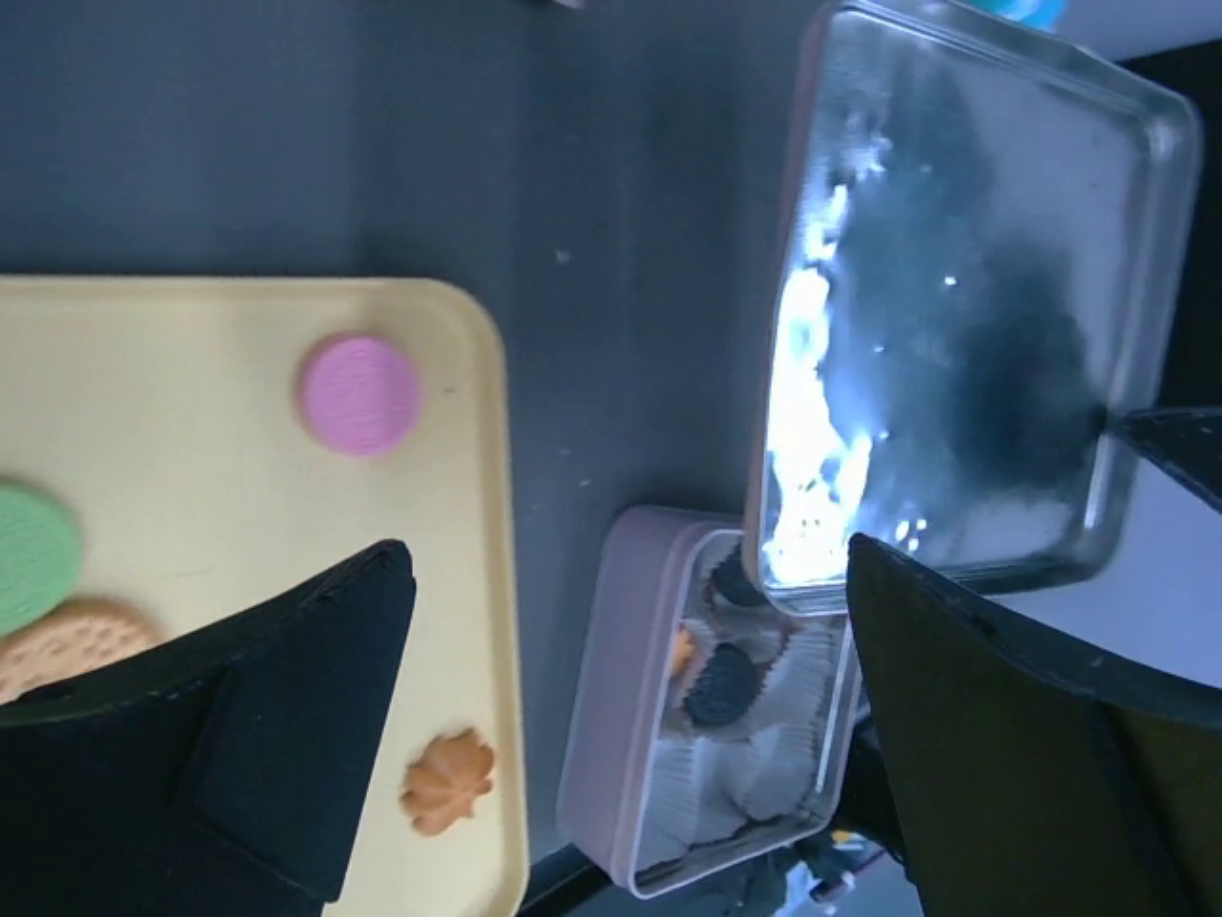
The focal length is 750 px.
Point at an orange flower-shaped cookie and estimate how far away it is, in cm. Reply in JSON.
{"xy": [451, 774], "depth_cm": 32.3}
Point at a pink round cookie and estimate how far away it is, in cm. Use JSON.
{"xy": [358, 390], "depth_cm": 27.6}
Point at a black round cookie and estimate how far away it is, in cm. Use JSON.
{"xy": [722, 692], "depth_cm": 41.4}
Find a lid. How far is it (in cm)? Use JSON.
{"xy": [982, 272], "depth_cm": 25.7}
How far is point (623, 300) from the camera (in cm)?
36.6
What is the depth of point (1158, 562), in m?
0.651
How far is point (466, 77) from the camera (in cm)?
29.4
